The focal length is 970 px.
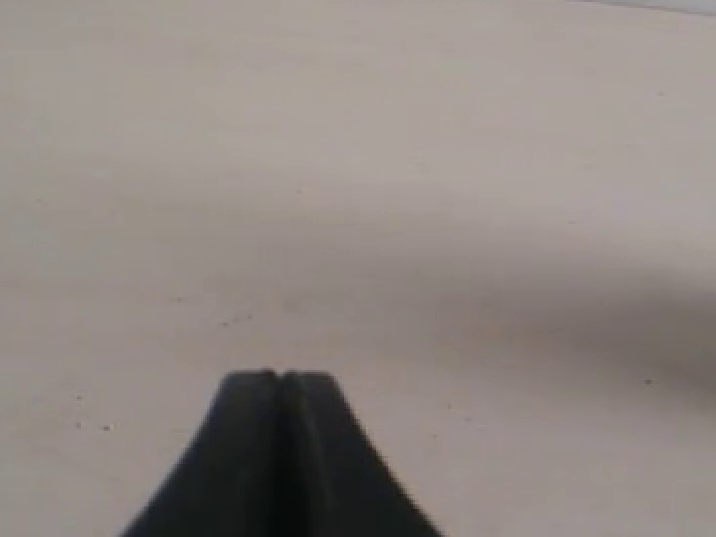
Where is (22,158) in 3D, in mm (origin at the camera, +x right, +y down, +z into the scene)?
(-156, -51, 438)

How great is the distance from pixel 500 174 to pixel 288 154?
0.349 feet

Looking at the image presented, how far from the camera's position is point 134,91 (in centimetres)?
49.7

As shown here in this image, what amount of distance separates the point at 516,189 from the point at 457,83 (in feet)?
0.343

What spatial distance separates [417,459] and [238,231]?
13.4cm

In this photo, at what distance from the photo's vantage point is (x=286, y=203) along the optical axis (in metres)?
0.442

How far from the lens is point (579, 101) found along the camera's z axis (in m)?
0.559

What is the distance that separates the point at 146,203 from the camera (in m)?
0.426

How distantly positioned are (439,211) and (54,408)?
0.665ft

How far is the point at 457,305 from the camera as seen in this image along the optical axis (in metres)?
0.405

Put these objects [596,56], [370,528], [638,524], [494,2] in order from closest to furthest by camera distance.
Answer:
[370,528], [638,524], [596,56], [494,2]

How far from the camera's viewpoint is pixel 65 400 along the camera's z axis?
1.098 feet

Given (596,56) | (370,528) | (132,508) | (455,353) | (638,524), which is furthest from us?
(596,56)

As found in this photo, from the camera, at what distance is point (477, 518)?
0.327 meters

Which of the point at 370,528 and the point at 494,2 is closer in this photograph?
the point at 370,528

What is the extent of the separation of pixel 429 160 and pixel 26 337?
222mm

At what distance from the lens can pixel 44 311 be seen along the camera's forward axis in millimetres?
365

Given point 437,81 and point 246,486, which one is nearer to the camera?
point 246,486

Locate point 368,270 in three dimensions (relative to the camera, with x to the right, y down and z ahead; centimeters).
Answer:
(0.4, 0.1, 41.4)

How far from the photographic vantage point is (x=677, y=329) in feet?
1.368

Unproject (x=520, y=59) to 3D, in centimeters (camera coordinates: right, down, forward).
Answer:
(9.8, -12.7, 59.0)

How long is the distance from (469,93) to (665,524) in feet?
0.919

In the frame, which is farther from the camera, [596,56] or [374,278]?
[596,56]
